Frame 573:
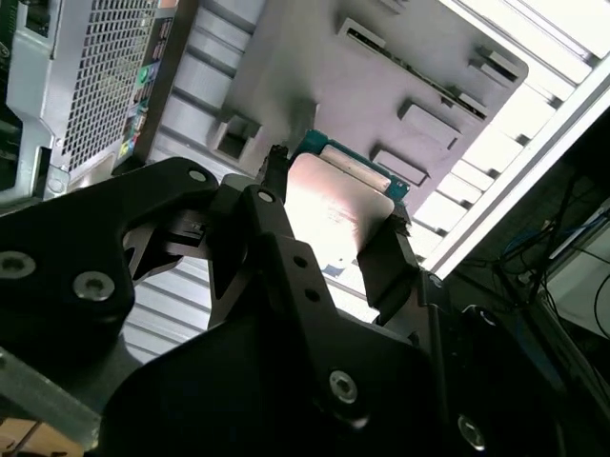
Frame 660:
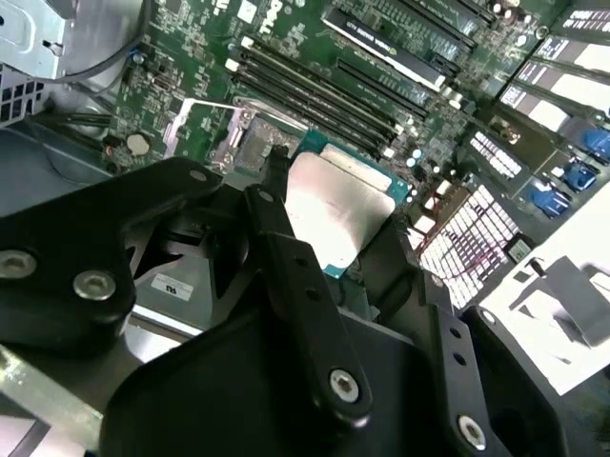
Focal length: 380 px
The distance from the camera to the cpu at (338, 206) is 5.7 in.
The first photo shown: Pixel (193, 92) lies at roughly 13.5 in from the camera.
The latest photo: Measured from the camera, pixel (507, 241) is 9.9 in away.
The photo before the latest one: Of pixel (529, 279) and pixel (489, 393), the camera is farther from pixel (529, 279).
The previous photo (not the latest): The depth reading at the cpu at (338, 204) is 5.6 in.
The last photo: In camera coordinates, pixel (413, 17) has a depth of 11.3 in.
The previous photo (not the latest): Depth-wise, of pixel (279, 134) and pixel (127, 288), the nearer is pixel (127, 288).
